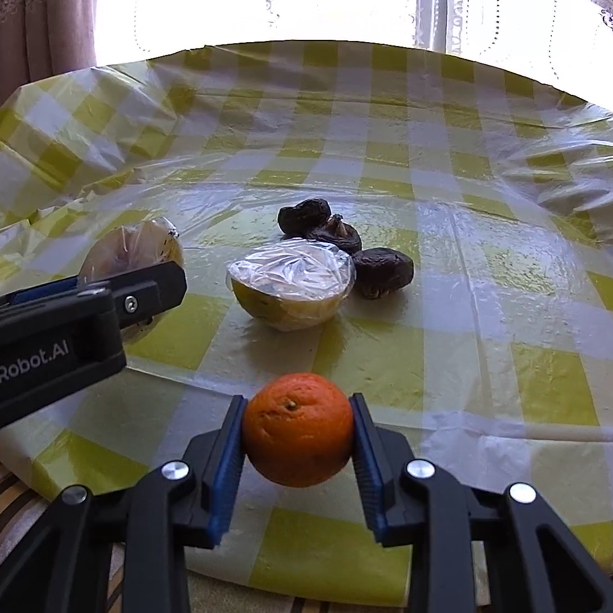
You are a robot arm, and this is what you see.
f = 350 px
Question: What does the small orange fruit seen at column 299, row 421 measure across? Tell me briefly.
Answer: 0.034 m

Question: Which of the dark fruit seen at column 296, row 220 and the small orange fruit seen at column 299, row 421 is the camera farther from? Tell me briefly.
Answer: The dark fruit.

